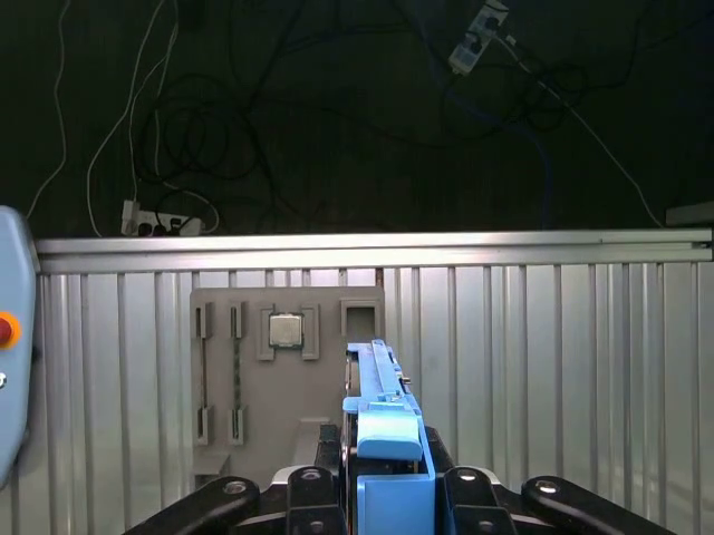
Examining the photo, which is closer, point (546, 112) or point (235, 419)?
point (235, 419)

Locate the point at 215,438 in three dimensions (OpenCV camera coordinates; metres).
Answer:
(-0.149, 0.174, 0.463)

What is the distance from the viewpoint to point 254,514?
0.337ft

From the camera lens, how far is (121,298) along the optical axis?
18.52 inches

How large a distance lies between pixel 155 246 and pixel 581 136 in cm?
127.7

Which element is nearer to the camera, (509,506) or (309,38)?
(509,506)

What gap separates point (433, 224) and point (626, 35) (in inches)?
31.82

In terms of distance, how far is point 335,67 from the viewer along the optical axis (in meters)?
1.27

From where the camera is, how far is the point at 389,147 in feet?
4.23

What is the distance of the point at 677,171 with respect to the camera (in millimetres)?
1322

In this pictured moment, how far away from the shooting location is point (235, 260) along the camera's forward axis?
0.47 meters

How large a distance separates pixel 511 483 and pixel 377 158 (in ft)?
3.25

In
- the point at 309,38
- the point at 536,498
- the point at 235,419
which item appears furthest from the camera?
the point at 309,38

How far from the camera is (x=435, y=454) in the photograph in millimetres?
129

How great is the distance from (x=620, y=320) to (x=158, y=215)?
1182 mm

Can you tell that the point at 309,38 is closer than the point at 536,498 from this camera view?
No

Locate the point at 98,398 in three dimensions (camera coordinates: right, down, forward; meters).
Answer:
(-0.277, 0.134, 0.469)

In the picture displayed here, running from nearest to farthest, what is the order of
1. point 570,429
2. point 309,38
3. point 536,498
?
1. point 536,498
2. point 570,429
3. point 309,38

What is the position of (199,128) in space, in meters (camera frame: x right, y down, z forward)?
(-0.458, -0.420, 1.273)

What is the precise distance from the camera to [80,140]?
1.27 metres

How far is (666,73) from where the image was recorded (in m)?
1.31

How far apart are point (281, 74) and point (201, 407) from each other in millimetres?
1087

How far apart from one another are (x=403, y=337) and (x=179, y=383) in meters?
0.25
